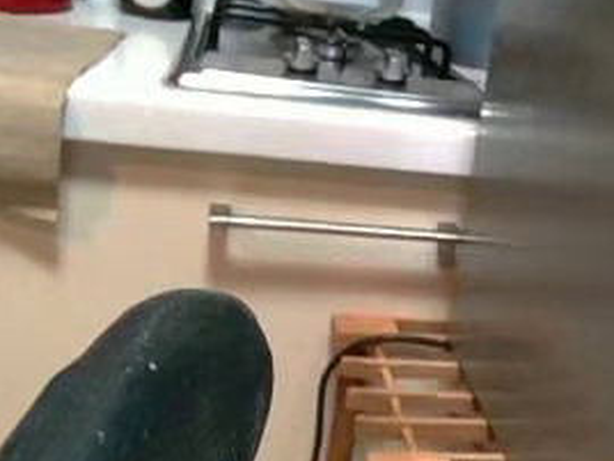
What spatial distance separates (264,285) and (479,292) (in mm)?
180

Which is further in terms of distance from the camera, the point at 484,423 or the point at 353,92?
the point at 353,92

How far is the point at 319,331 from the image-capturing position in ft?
2.537

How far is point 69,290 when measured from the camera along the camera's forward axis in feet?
2.442

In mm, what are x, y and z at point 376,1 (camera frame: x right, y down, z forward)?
(74, -237, 968)

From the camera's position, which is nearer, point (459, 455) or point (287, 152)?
point (459, 455)

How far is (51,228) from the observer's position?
0.726m

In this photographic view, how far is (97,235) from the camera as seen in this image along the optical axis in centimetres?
73.0

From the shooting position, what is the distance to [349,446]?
768mm

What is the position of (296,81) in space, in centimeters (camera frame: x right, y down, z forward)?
(-0.6, -11.9, 76.3)

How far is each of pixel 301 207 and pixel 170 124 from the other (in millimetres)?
116

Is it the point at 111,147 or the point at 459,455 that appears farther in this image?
the point at 111,147

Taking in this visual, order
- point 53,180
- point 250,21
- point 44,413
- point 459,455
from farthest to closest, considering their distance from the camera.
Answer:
point 250,21 → point 53,180 → point 459,455 → point 44,413

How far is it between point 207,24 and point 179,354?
874 millimetres

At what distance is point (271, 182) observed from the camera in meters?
0.727

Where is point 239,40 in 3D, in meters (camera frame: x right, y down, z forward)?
(-0.061, -0.179, 0.901)

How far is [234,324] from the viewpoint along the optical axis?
3.78 inches

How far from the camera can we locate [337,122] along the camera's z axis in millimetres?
708

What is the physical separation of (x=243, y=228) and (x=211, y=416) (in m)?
0.645

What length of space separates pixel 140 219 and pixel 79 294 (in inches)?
3.02

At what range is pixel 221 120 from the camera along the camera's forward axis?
0.700 meters

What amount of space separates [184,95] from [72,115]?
0.263ft

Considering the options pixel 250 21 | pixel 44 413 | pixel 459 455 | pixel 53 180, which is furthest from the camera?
pixel 250 21
